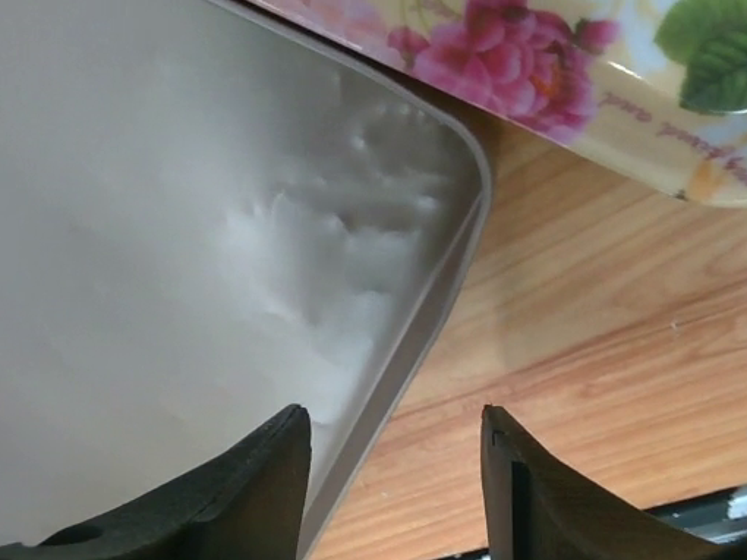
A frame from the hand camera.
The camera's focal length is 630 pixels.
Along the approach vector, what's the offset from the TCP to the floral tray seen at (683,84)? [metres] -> 0.022 m
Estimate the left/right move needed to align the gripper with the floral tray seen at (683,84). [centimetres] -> 5.1 cm right
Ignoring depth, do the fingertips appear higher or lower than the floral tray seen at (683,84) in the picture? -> lower
